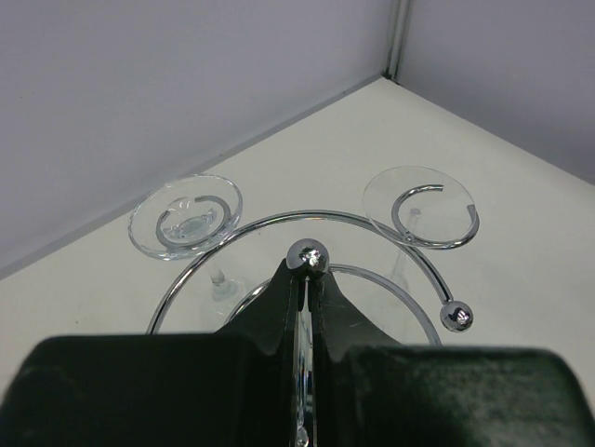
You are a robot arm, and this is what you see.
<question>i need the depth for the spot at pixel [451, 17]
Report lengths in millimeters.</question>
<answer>Roughly 648 mm.</answer>
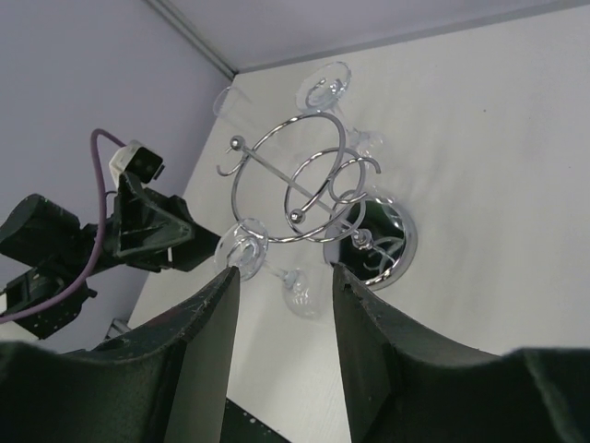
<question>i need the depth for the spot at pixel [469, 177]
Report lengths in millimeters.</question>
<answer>Roughly 502 mm.</answer>
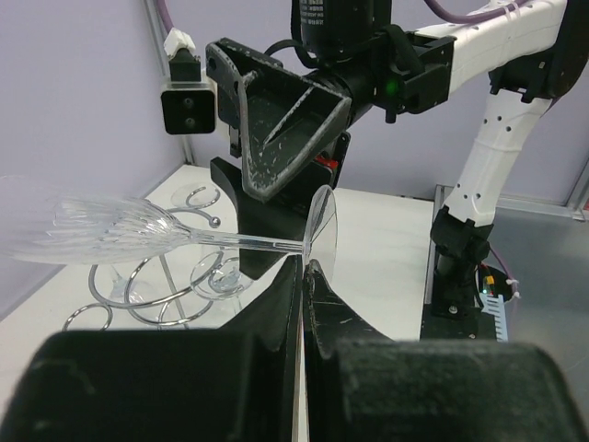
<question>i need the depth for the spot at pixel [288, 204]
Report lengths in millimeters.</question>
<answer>Roughly 261 mm.</answer>
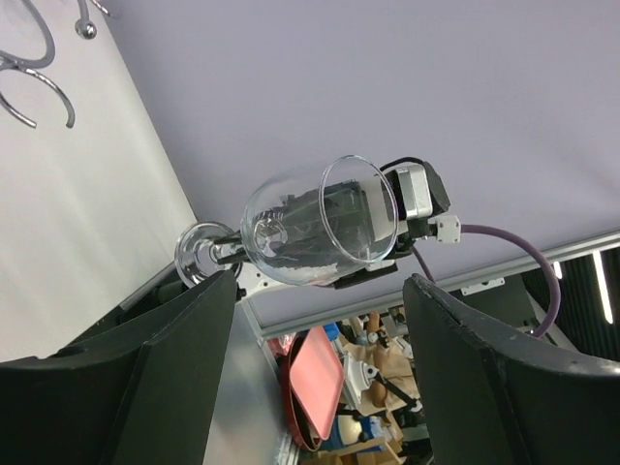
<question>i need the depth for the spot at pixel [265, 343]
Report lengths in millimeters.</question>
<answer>Roughly 962 mm.</answer>
